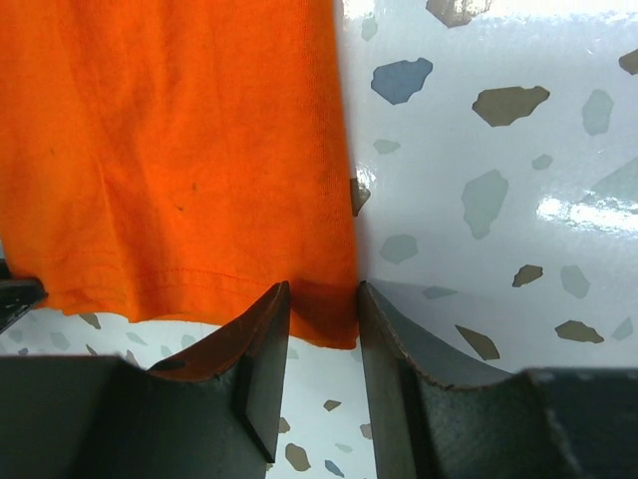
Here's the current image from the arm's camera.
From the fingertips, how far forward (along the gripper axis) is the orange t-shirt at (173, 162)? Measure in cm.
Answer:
4.6 cm
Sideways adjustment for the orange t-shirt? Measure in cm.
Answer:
left 6.1 cm
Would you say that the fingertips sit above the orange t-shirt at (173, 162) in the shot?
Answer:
no
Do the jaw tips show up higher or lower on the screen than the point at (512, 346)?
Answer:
higher
